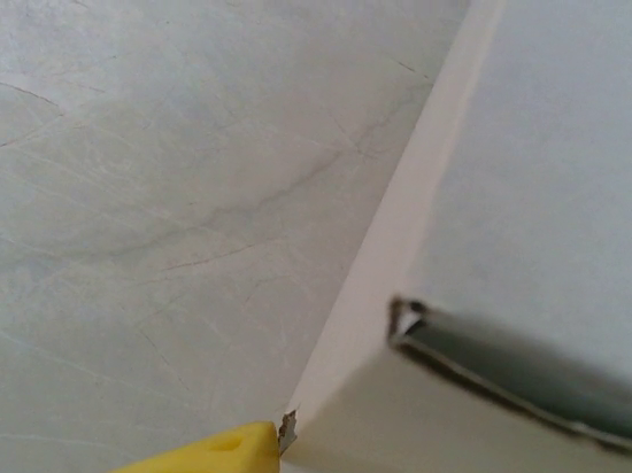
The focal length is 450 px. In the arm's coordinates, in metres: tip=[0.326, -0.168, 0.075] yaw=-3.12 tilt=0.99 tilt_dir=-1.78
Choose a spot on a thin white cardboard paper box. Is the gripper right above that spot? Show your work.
Thin white cardboard paper box: pixel (496, 320)
Spot straight below the gripper: (362, 447)
Offset right in the picture ~ -0.009 m (measured in the arm's xy plane; from this camera angle, the point appears right of the landing spot)
Offset up in the picture ~ 0.001 m
Picture right, in the arm's axes = (cos(yaw), sin(yaw)) = (cos(-3.12), sin(-3.12)) = (-1.000, -0.022)
Picture up, in the arm's axes = (-sin(yaw), cos(yaw)) = (0.022, -1.000)
Move = offset right * picture right + offset up * picture up = -0.009 * (-1.000, -0.022) + 0.001 * (0.022, -1.000) = (0.009, -0.001) m
Goal = tip + move = (0.326, -0.168) + (0.009, -0.001) = (0.335, -0.169) m
Distance to move = sqrt(0.009**2 + (-0.001)**2) = 0.009 m
Lined up (within 0.02 m)? 0.009 < 0.02, so yes
